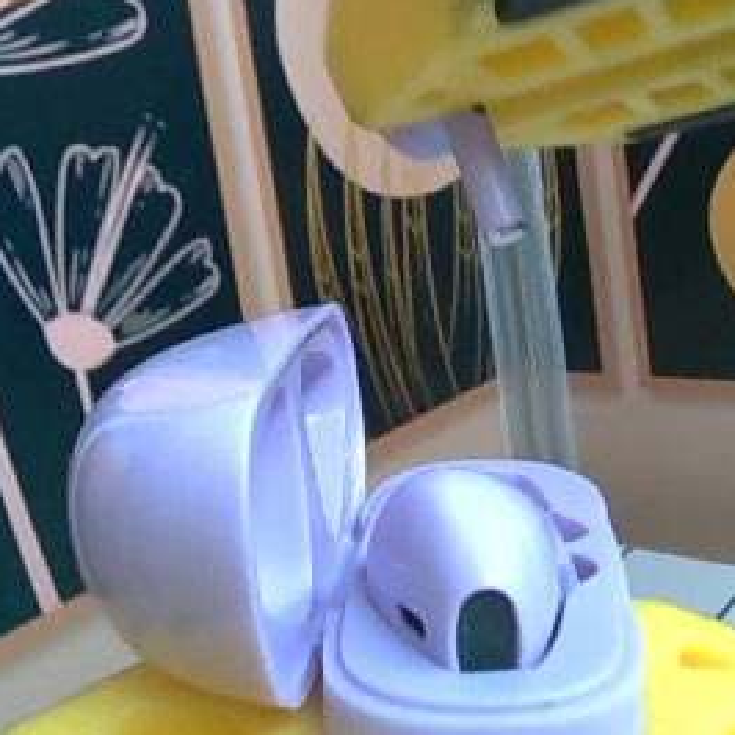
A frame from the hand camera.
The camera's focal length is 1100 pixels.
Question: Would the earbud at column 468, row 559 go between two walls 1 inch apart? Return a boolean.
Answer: true

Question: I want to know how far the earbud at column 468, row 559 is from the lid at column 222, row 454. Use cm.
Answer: 1.6 centimeters

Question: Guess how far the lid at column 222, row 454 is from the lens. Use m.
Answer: 0.064 meters

